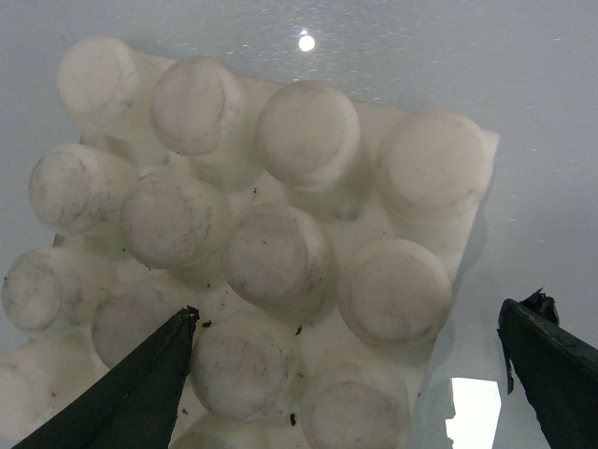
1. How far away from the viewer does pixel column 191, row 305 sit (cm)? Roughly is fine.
The camera is 11 cm from pixel column 191, row 305.
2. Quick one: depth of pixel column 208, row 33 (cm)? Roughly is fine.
I'd estimate 13 cm.
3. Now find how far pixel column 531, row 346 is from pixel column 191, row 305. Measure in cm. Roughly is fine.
roughly 9 cm
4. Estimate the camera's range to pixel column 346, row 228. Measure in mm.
I'd say 107 mm.
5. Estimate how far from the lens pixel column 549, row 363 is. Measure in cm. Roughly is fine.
Maybe 8 cm.
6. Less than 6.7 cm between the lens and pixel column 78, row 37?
no
